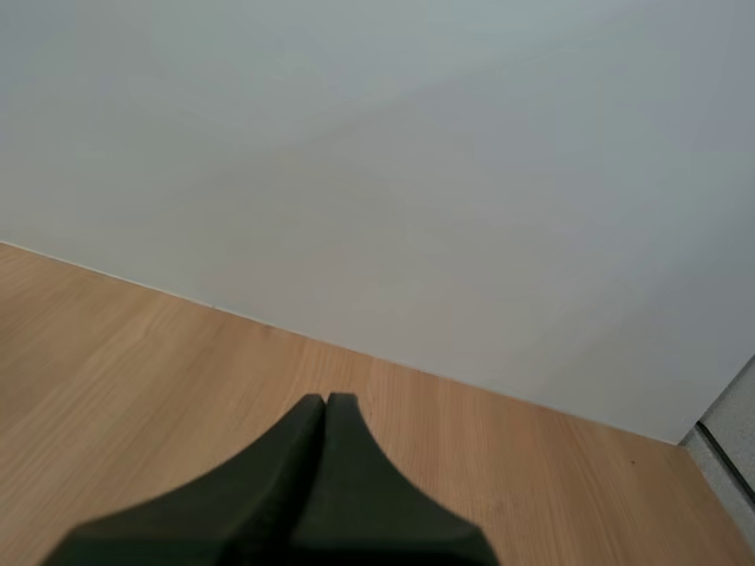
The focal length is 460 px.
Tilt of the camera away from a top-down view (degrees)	62
